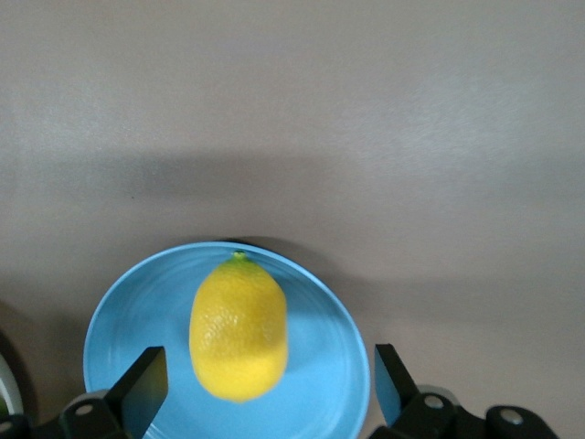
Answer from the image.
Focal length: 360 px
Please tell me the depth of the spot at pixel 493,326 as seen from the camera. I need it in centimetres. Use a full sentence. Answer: The range from the camera to the spot at pixel 493,326 is 24.8 centimetres.
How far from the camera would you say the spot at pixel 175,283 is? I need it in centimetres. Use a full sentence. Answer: The depth of the spot at pixel 175,283 is 24.3 centimetres.
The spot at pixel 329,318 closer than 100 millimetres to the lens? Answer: No.
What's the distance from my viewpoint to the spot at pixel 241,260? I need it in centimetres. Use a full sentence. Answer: The distance from the camera to the spot at pixel 241,260 is 22.5 centimetres.
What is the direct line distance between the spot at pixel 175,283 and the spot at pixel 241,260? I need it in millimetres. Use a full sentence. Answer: The straight-line distance between the spot at pixel 175,283 and the spot at pixel 241,260 is 54 millimetres.
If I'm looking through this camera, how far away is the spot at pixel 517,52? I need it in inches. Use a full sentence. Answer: The camera is separated from the spot at pixel 517,52 by 8.5 inches.
